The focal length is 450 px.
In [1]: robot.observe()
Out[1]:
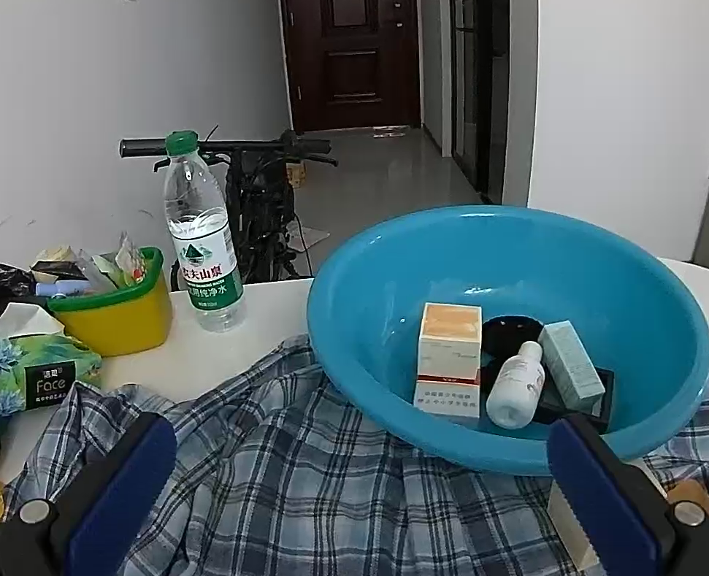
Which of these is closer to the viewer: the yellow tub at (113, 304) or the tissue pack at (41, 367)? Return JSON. {"value": "tissue pack"}
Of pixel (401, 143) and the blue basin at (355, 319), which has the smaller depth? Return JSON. {"value": "blue basin at (355, 319)"}
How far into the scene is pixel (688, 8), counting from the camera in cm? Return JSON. {"value_cm": 110.9}
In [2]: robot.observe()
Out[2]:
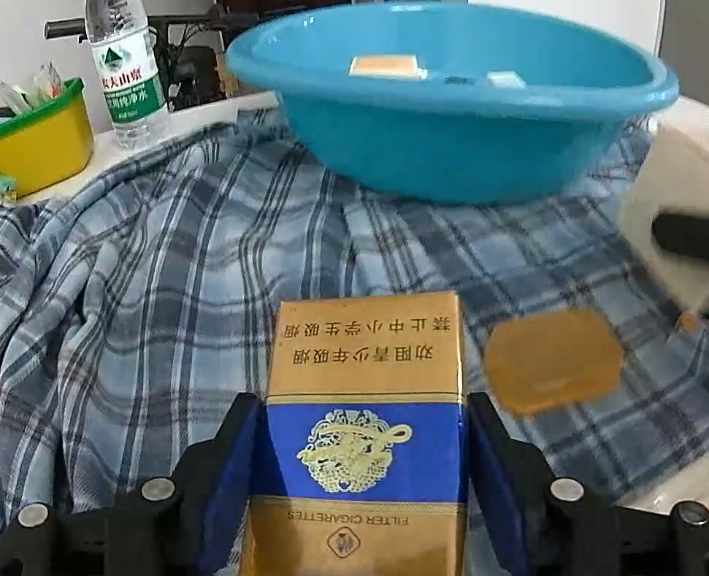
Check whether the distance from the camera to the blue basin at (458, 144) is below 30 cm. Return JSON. {"value": true}
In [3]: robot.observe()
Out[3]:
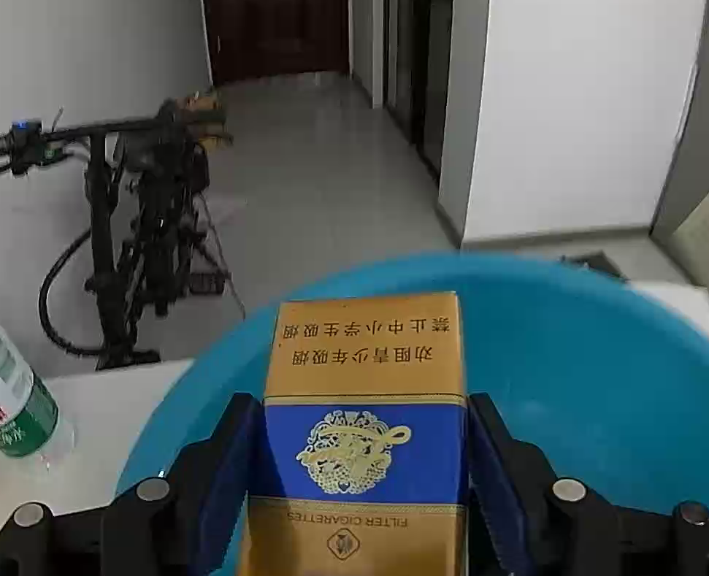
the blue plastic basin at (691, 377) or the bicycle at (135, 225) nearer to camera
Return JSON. {"value": "blue plastic basin"}
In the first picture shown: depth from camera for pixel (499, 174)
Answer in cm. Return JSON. {"value_cm": 242.0}
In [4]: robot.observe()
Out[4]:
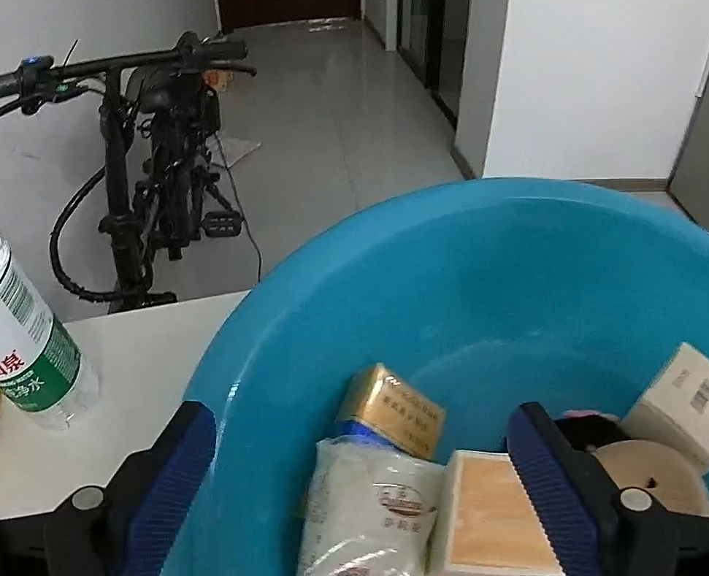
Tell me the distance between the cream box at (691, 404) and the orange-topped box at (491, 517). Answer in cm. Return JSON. {"value_cm": 13.0}
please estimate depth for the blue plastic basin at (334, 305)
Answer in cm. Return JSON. {"value_cm": 20.3}
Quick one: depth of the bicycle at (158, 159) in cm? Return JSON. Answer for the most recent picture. {"value_cm": 97.6}
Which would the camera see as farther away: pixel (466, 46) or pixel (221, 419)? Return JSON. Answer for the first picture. {"value": "pixel (466, 46)"}
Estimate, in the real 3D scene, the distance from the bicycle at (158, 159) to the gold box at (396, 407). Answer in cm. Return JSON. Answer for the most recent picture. {"value_cm": 98.2}
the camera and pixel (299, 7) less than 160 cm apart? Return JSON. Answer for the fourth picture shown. {"value": false}
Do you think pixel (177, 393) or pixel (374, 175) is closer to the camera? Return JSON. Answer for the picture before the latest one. {"value": "pixel (177, 393)"}
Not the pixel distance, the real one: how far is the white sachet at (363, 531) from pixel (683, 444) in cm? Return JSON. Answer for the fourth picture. {"value_cm": 16.2}
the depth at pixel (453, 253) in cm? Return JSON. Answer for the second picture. {"value_cm": 25.2}
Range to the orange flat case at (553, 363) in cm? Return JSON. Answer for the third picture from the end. {"value_cm": 17.2}
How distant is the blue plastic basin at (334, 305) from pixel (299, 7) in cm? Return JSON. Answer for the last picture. {"value_cm": 393.5}
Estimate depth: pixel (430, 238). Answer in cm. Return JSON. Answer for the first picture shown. {"value_cm": 47.6}
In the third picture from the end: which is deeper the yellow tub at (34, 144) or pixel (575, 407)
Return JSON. {"value": "yellow tub at (34, 144)"}
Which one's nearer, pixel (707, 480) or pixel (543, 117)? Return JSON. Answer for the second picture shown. {"value": "pixel (707, 480)"}
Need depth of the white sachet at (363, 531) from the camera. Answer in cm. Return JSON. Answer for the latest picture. {"value_cm": 15.2}
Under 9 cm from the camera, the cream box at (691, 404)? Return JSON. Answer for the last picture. {"value": false}
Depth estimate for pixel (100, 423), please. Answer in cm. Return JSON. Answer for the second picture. {"value_cm": 17.5}
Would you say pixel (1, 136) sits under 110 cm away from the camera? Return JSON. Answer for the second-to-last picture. {"value": true}
